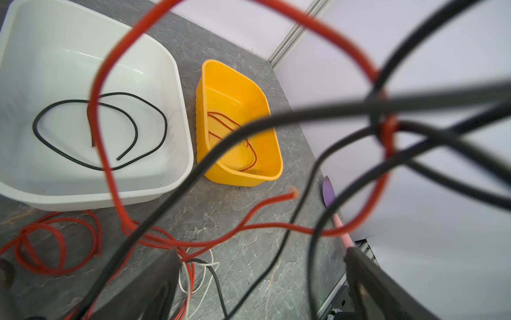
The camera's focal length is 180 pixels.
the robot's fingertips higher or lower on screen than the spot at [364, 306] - higher
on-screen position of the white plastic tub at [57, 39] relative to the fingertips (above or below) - above
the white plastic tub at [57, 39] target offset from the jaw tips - 0.261 metres to the left, 0.111 metres up, 0.217 metres forward
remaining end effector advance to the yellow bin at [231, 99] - 0.397 metres
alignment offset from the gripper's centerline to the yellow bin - 0.062 metres to the left, 0.009 metres up
